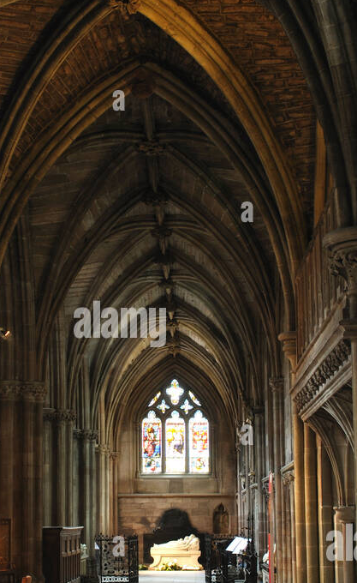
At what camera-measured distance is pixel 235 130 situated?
56.5ft

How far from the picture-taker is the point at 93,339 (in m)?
32.1

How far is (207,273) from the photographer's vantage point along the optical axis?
28729 mm

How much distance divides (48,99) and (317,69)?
709 centimetres

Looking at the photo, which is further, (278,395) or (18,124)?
(278,395)

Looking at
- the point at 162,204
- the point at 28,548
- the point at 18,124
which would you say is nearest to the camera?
the point at 18,124

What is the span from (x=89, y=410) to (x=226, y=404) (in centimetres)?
1082

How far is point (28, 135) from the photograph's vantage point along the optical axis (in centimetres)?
1677

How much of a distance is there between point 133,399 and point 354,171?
118ft

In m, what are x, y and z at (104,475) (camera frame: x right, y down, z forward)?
(-2.83, 7.07, 39.06)

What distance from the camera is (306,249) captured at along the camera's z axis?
1514 cm

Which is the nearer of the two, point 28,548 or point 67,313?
point 28,548

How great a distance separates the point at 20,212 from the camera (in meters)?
16.6

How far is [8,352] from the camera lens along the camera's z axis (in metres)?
20.1

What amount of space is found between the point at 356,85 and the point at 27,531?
11980mm

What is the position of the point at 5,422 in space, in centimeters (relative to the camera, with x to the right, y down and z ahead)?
(-337, 254, 1973)

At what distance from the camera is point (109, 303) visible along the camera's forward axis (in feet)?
96.1

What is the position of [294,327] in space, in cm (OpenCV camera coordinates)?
(178, 55, 1592)

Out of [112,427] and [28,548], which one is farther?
[112,427]

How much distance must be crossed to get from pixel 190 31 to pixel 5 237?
4.20m

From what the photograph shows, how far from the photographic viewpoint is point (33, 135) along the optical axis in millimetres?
16834

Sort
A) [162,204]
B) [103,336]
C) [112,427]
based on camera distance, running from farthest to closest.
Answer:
1. [112,427]
2. [103,336]
3. [162,204]

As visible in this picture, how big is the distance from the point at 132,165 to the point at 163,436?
2601 cm
